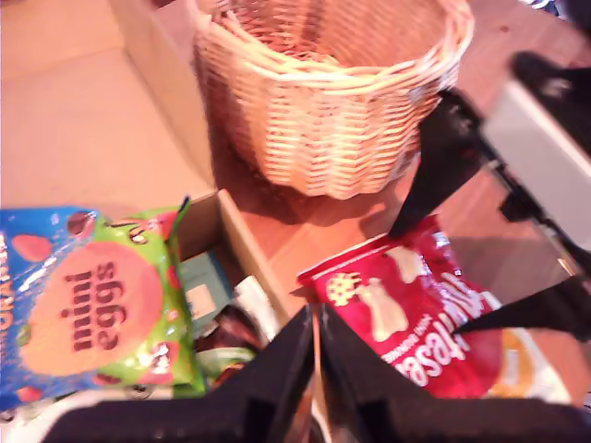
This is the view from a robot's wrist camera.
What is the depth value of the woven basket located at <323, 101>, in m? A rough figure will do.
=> 0.24m.
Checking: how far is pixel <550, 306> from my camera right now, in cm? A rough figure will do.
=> 21cm.
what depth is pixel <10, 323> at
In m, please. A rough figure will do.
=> 0.20m.
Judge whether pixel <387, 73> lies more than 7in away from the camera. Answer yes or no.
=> Yes.
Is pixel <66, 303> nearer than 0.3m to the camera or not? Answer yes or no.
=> Yes.
